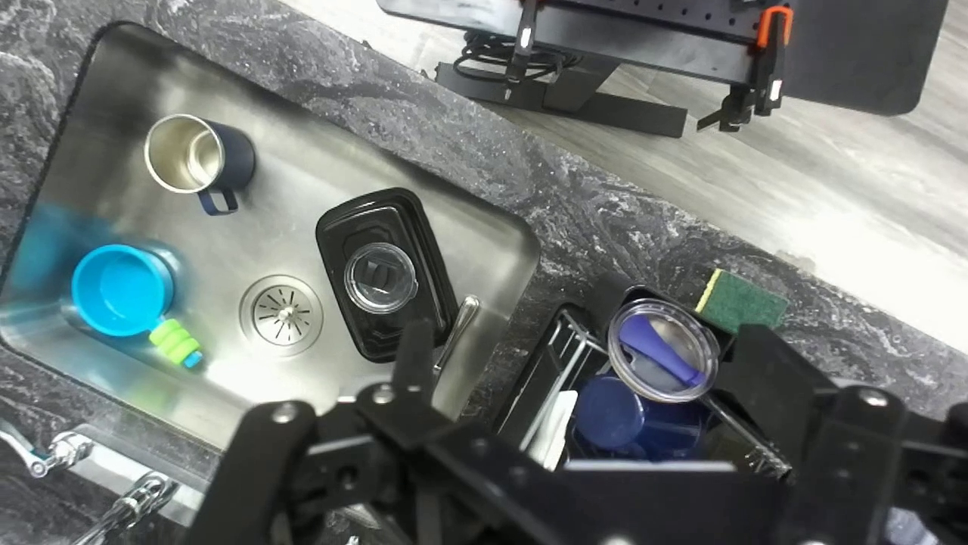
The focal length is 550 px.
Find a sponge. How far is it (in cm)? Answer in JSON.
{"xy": [745, 300], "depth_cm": 59.2}
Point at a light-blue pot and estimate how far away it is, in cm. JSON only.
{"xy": [121, 291], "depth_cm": 75.5}
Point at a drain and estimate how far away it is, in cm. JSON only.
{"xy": [280, 314], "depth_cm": 76.4}
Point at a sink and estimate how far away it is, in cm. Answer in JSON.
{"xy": [279, 235], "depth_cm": 74.7}
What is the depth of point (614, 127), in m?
1.414
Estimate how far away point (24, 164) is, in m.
0.613
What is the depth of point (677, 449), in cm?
49.0
